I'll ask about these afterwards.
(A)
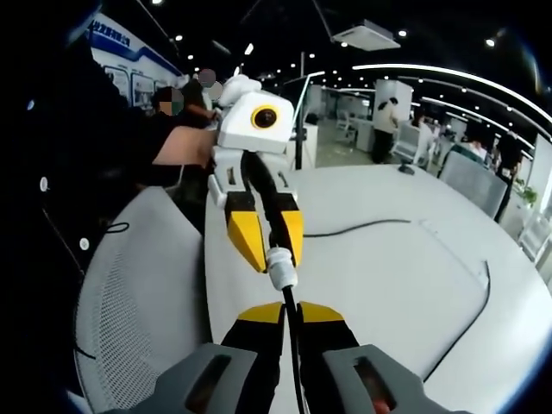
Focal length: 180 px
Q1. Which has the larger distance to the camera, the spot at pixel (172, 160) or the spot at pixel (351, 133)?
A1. the spot at pixel (351, 133)

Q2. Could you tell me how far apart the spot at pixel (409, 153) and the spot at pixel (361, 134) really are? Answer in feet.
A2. 5.6 ft

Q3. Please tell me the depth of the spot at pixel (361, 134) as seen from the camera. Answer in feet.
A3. 11.7 ft

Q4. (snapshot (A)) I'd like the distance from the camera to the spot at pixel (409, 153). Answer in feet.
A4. 7.0 ft

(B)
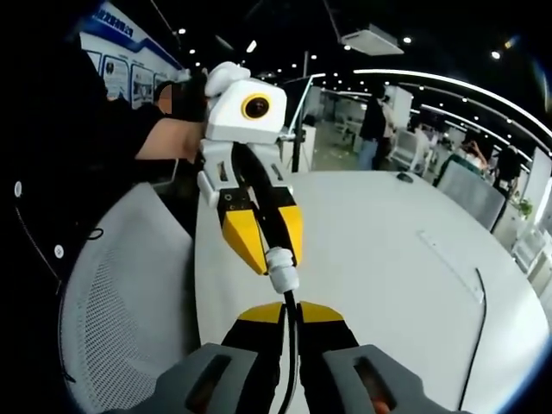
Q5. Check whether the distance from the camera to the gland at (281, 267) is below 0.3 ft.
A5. nope

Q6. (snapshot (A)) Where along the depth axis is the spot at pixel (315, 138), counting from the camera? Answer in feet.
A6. 6.4 ft

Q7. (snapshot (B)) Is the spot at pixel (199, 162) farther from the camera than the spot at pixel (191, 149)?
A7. nope

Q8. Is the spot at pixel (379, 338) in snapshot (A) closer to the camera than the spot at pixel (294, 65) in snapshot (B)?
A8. yep

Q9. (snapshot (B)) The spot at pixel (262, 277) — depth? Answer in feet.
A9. 1.0 ft

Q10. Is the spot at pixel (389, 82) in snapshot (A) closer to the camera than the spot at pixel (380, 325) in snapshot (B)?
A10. nope

